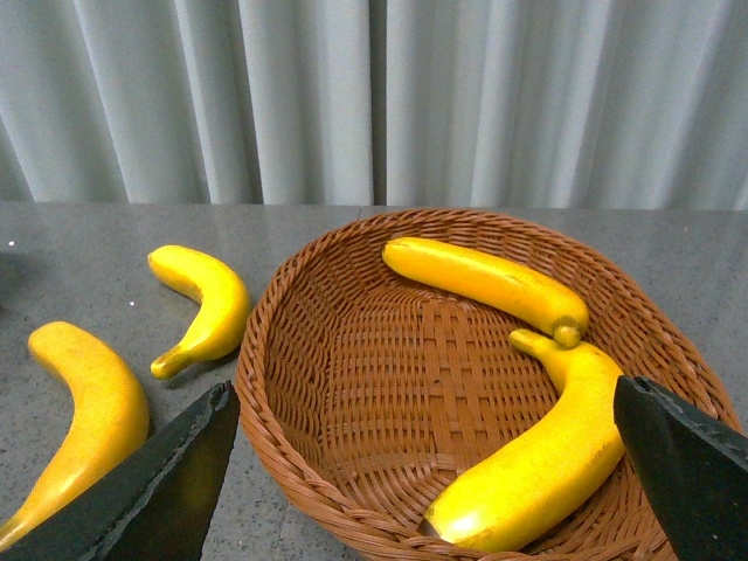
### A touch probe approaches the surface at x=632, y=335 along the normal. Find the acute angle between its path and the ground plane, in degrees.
21

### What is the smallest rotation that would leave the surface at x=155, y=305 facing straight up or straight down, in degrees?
0

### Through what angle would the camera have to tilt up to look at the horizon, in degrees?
30

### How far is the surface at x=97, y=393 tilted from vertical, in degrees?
87

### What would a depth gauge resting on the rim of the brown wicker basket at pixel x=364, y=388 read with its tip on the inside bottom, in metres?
0.057

